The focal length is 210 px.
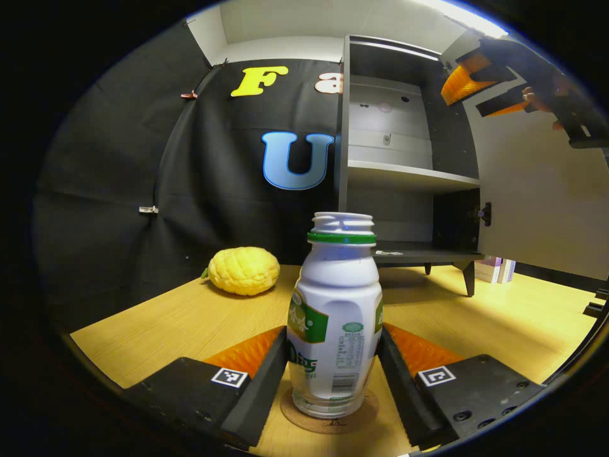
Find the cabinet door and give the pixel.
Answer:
(542,197)

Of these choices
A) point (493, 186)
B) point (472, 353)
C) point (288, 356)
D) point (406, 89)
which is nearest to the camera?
point (288, 356)

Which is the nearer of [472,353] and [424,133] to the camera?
[472,353]

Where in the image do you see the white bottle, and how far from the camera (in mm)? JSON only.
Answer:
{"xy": [335, 318], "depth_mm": 91}

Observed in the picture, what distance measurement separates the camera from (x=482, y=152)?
0.324m

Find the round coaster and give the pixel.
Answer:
(330, 418)

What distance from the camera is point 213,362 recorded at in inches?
3.16

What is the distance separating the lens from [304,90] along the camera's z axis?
0.829 m

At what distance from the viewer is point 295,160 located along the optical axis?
32.57 inches

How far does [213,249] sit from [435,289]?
84.6cm

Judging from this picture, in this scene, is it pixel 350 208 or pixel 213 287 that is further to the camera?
pixel 350 208

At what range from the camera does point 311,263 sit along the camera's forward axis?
10.4 cm

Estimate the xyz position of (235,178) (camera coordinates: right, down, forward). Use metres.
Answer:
(-0.300, -0.243, 0.815)

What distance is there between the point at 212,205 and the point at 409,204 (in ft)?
2.547

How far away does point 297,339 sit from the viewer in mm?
102

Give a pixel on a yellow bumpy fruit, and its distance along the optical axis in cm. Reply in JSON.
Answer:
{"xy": [244, 271], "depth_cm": 44.3}

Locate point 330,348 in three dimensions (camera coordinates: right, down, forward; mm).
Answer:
(12, 74, 91)

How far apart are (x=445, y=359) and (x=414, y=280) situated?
0.575 metres

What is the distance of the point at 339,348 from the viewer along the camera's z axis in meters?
0.091

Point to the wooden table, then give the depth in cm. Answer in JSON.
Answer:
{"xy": [181, 324], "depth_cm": 29.1}

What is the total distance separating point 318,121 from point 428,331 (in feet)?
3.209

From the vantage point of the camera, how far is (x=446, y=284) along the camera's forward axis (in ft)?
1.632
